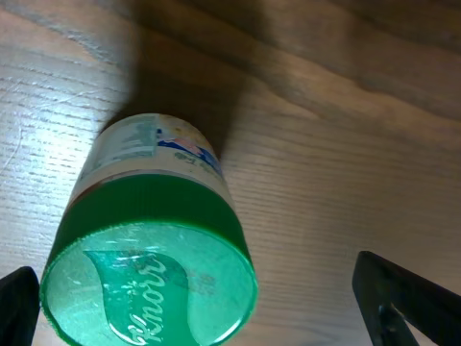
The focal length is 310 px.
To grasp the ribbed green cap at pixel x=150, y=279, the jaws have to slide left.
Relative to where the jaws point in the wrist view, the ribbed green cap at pixel x=150, y=279 is 0.008 m up.
